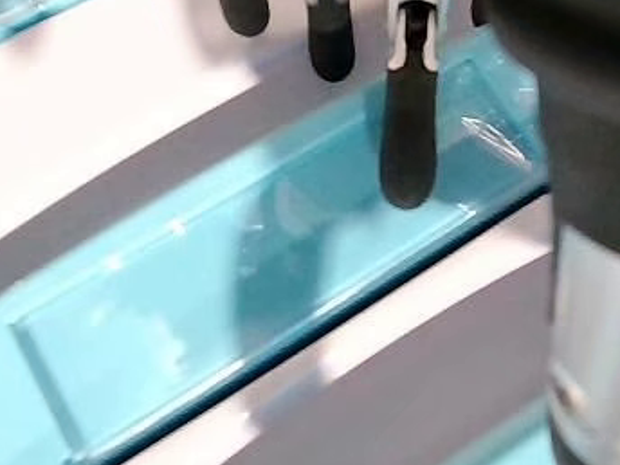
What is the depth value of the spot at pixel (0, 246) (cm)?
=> About 16.5 centimeters.
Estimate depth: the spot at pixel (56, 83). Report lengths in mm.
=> About 179 millimeters.
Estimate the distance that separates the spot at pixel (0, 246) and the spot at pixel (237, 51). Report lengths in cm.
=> About 8.7 centimeters.
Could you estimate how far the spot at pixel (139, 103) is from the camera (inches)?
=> About 6.8 inches.
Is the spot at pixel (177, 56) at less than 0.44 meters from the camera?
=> Yes.
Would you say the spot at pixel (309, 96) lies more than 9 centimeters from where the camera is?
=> Yes.
